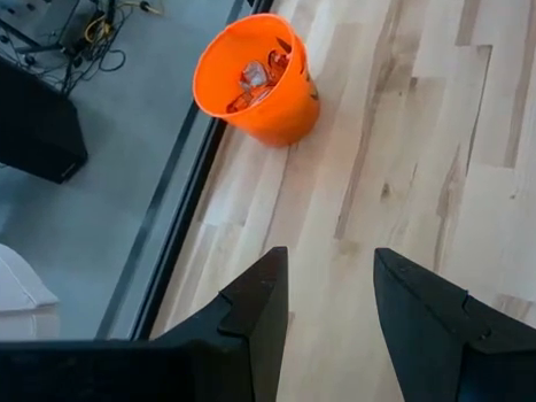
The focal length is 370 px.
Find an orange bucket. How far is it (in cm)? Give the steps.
Location: (278, 120)
Endpoints: (208, 47), (319, 104)
Size in pixels = √((319 − 208)² + (104 − 47)²) = 125 px
Physical size ≈ 16.5 cm
Depth = focal length × physical size / size in pixels = 370 × 16.5 / 125 = 48.8 cm
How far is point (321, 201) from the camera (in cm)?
46.9
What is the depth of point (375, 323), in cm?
39.2
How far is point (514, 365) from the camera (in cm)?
4.8
